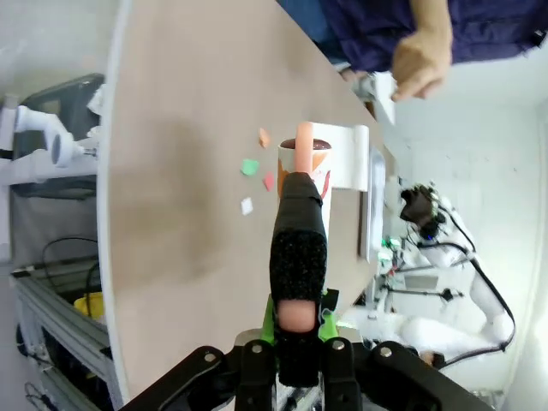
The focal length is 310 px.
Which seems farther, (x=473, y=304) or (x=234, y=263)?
(x=473, y=304)

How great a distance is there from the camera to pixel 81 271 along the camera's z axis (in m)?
0.865

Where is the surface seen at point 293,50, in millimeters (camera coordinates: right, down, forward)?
(29, -245, 435)

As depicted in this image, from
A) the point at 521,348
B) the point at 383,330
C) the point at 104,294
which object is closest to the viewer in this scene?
the point at 104,294

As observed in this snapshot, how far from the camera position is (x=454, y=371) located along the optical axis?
3.527 metres

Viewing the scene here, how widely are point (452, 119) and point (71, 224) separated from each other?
13.813 feet

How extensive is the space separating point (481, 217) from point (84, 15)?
4.295m

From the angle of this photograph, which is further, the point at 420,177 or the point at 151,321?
the point at 420,177

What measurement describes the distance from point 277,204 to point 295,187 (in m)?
0.279

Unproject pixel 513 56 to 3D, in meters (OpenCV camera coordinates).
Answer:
(0.683, -0.437, 0.616)

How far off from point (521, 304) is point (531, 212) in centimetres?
121.3

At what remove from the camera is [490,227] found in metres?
3.323

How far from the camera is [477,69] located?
9.728ft

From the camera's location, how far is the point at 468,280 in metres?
3.332

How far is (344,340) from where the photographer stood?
0.101 meters

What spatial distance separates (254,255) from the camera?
0.366m

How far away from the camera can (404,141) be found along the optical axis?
390.3 cm

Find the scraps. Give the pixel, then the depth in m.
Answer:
(247, 167), 0.343 m
